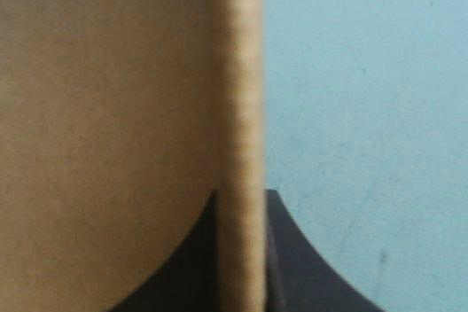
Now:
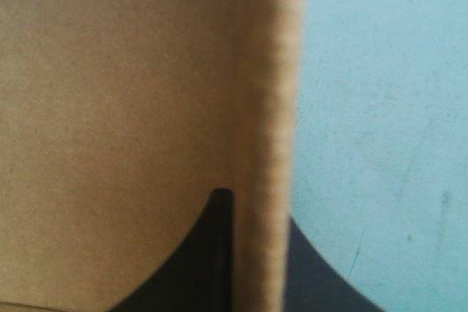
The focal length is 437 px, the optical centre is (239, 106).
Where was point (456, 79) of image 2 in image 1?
[400, 146]
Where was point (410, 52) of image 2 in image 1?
[360, 117]
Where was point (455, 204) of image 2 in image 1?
[391, 263]
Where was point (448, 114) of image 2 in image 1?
[390, 177]
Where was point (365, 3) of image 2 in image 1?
[323, 69]
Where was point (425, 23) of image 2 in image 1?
[376, 93]
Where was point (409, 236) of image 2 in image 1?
hidden
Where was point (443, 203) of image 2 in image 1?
[381, 261]
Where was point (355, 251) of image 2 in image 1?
hidden
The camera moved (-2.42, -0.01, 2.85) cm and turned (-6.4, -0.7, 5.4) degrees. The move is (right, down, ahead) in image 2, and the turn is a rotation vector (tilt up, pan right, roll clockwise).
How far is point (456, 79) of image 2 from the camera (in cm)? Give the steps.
In image 1: (400, 146)
Lens distortion: small
Corrected for the turn = (400, 146) rotated by (6.4, 0.7, -5.4) degrees = (407, 82)
Shift in x = 407 - 456 = -49 px
Pixels from centre = 407 - 239 = 168 px
Depth = (focal length · move right - pixels from centre · move ahead) / shift = (437 · (-2.42) - 168 · 2.85) / (-49) = (-1057.54 - 478.8) / (-49) = -1536.34 / (-49) = 31.4 cm
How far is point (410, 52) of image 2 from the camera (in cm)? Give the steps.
In image 1: (360, 117)
Lens distortion: small
Corrected for the turn = (360, 117) rotated by (6.4, 0.7, -5.4) degrees = (365, 56)
Shift in x = 365 - 410 = -45 px
Pixels from centre = 365 - 239 = 126 px
Depth = (focal length · move right - pixels from centre · move ahead) / shift = (437 · (-2.42) - 126 · 2.85) / (-45) = (-1057.54 - 359.1) / (-45) = -1416.64 / (-45) = 31.5 cm
